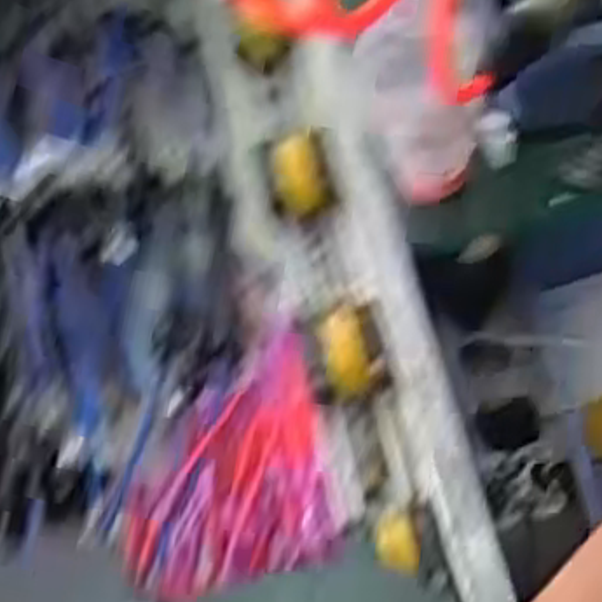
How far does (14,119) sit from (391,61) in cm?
30.4

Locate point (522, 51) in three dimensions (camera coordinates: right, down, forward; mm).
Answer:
(118, -133, 659)

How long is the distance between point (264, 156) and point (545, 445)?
283 mm

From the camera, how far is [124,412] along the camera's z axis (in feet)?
2.468

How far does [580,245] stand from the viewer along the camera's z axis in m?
0.736

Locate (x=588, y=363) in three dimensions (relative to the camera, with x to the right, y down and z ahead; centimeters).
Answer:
(16.6, 3.6, 70.3)

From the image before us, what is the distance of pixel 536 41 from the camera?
2.167ft

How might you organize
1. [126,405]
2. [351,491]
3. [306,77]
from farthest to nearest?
[306,77]
[126,405]
[351,491]

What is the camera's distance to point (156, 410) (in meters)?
0.761

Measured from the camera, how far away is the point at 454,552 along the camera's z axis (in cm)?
58.4

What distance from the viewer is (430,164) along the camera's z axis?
27.35 inches

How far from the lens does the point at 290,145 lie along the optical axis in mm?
790

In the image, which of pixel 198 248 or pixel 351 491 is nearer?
pixel 351 491

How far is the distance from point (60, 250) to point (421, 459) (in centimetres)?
28.6

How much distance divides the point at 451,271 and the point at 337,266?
96 mm

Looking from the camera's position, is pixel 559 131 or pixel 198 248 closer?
pixel 559 131

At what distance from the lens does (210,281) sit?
804 mm

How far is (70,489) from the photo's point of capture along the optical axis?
2.358ft

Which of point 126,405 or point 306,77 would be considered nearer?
point 126,405

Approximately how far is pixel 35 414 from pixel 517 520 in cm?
30.5

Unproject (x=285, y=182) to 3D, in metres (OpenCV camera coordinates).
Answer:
(-0.009, -0.075, 0.795)

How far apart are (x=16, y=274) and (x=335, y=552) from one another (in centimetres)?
29.5

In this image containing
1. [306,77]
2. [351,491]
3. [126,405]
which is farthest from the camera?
[306,77]
